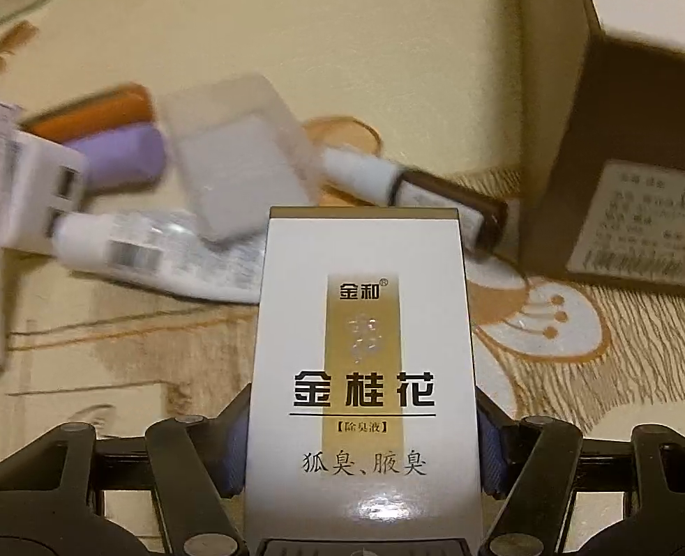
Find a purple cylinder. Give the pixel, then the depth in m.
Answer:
(124,152), 0.238 m

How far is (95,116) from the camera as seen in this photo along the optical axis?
0.266 metres

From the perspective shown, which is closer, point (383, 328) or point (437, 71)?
point (383, 328)

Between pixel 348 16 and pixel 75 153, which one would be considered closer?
pixel 75 153

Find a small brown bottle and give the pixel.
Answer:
(413, 191)

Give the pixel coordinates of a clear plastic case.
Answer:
(239, 159)

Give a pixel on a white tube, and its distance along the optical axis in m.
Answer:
[155,253], 0.217 m

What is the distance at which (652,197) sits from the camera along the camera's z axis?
14.6cm

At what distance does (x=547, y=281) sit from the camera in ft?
0.671

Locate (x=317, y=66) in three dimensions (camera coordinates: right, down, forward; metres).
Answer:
(-0.016, -0.124, 0.289)

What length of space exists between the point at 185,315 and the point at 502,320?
0.132 metres

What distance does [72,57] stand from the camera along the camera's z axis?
33.7cm

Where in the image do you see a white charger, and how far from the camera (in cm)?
(47,191), 22.1 cm

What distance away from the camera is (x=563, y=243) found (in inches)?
7.16

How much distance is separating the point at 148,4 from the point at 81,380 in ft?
1.004

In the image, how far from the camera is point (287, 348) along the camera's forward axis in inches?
4.83

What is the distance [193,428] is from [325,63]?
0.811 feet

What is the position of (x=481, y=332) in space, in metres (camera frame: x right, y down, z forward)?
(0.054, 0.022, 0.199)

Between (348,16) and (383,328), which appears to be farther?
(348,16)

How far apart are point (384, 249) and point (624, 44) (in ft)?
0.268

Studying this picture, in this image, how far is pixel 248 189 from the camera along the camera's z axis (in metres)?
0.230

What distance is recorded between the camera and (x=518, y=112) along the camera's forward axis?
25.5 cm
